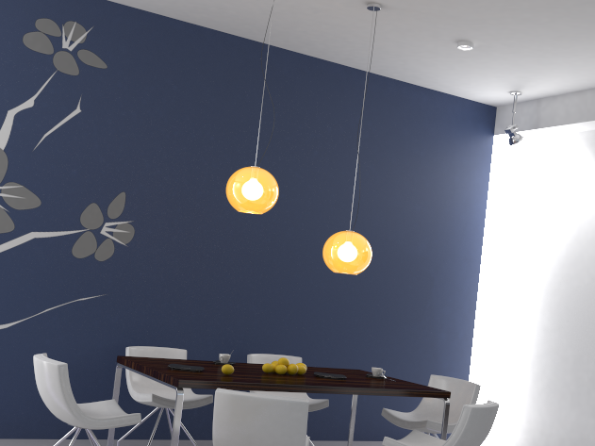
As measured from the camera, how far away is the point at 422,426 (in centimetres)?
613

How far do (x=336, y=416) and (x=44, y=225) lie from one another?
322 cm

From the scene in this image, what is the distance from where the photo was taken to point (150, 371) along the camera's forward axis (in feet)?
17.0

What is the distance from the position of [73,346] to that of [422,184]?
12.3ft

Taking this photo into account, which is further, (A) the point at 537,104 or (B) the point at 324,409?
(A) the point at 537,104

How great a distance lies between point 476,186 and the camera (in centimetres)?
869

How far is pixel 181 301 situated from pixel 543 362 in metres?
3.65

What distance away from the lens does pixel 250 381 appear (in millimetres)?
5084

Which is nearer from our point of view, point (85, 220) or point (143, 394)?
point (143, 394)

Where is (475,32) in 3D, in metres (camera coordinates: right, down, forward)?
(1.38, -1.47, 6.55)

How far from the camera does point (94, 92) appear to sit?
21.9ft

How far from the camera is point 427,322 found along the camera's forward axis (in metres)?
8.34

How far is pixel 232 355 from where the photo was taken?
7250mm

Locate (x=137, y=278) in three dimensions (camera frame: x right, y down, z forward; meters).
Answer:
(-1.31, 0.46, 6.82)

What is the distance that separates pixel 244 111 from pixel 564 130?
319cm

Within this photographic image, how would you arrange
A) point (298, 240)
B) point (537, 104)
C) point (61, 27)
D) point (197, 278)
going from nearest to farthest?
point (61, 27) → point (197, 278) → point (298, 240) → point (537, 104)

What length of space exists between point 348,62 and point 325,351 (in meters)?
2.67

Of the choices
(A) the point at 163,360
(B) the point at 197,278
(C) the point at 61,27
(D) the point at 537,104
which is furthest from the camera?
(D) the point at 537,104

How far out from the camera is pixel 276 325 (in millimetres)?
7476

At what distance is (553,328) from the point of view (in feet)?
26.7

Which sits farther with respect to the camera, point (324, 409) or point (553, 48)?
point (324, 409)

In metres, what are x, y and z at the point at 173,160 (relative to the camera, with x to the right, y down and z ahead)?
(-1.03, -0.52, 7.01)

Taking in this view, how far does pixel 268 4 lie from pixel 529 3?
1.92m
